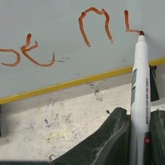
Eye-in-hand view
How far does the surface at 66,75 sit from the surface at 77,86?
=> 4.1 centimeters
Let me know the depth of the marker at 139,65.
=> 15.4 centimeters
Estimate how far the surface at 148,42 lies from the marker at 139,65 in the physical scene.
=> 2.6 centimeters
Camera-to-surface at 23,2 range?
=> 16.1 centimeters
